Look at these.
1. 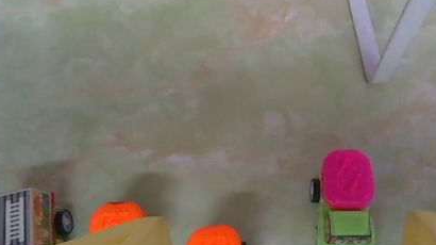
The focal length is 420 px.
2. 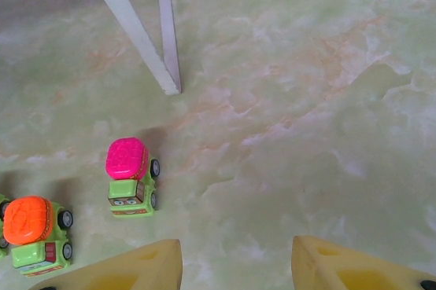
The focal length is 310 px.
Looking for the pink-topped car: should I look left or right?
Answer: Left.
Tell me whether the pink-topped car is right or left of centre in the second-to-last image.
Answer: Right.
